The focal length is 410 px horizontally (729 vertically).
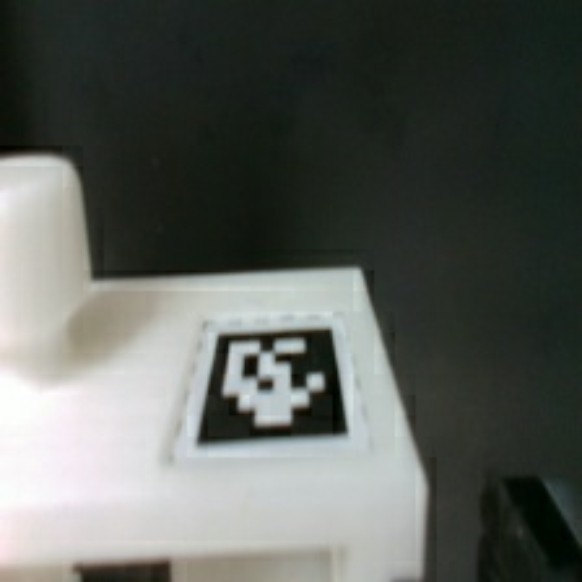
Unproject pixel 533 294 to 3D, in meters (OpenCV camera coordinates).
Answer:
(0.083, 0.002, 0.143)

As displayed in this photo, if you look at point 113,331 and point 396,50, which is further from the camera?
point 396,50

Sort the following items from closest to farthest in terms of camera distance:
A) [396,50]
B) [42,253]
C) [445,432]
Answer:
1. [42,253]
2. [396,50]
3. [445,432]

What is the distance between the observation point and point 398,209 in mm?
135

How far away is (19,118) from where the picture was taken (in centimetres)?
12.6

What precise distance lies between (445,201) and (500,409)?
0.171 feet

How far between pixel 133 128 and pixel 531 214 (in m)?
0.13

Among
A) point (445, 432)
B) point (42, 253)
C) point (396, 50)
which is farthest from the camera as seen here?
point (445, 432)

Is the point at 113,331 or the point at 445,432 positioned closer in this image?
the point at 113,331

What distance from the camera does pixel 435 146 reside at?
0.428 ft

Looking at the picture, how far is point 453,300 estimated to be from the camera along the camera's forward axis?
14.2 centimetres

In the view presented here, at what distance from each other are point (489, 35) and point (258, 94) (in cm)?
7.0

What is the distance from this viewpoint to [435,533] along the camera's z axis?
0.537 feet

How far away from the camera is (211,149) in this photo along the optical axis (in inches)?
5.09

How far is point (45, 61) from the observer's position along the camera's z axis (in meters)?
0.12

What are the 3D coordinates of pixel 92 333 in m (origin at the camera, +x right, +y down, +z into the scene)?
(-0.030, 0.004, 0.062)

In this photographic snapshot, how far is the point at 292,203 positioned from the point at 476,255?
63 millimetres

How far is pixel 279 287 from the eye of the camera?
0.07 meters

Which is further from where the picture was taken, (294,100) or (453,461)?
(453,461)

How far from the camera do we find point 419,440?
0.15 meters

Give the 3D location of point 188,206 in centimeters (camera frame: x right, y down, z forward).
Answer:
(-3.5, -1.5, 13.3)

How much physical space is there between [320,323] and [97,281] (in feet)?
0.34
